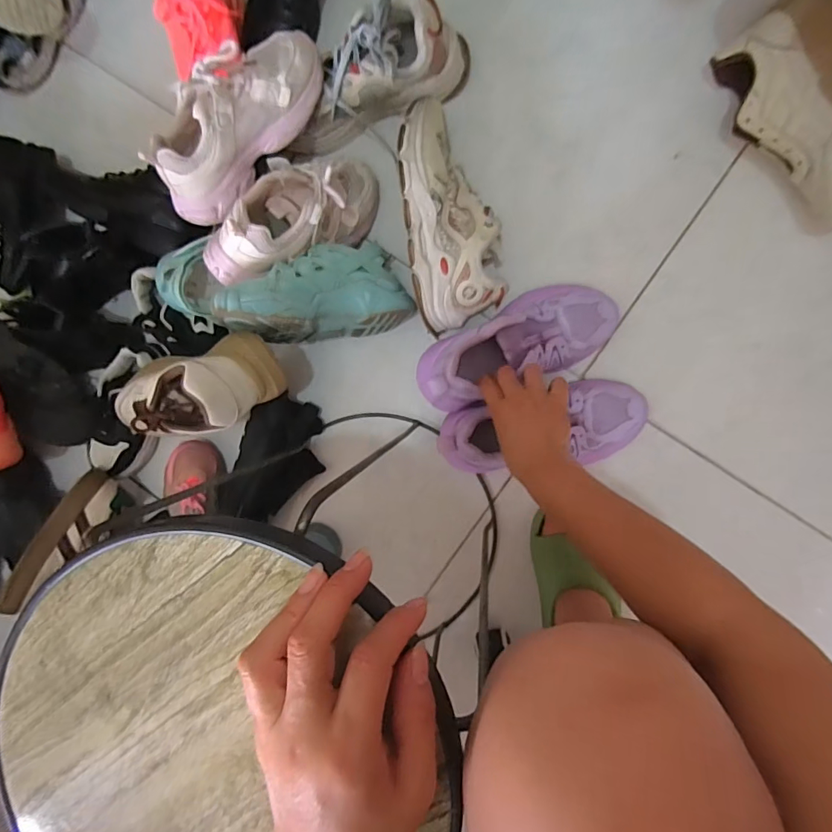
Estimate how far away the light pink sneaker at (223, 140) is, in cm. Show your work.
Edges: (311, 38), (170, 198)
Real size parallel to the image plane ≈ 24.3 cm
Apparent size = √((311 - 170)² + (198 - 38)²) = 213 px
Focal length ≈ 470 px
Depth = focal length · real size / apparent size = 470 · 24.3 / 213 = 53.6 cm
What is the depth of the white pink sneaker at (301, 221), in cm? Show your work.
Edges: (206, 242), (379, 186)
Real size parallel to the image plane ≈ 21.0 cm
Apparent size = √((379 - 206)² + (242 - 186)²) = 182 px
Depth = focal length · real size / apparent size = 470 · 21.0 / 182 = 54.2 cm
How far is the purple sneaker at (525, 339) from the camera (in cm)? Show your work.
Edges: (417, 381), (616, 305)
Real size parallel to the image plane ≈ 25.8 cm
Apparent size = √((616 - 417)² + (381 - 305)²) = 213 px
Depth = focal length · real size / apparent size = 470 · 25.8 / 213 = 56.9 cm
